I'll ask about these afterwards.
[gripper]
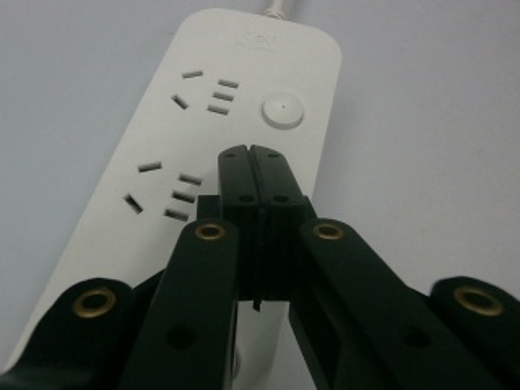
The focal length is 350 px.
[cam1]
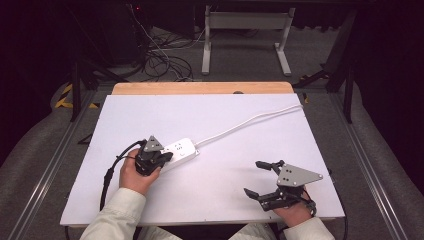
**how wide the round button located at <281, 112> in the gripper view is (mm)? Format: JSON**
{"value_mm": 15}

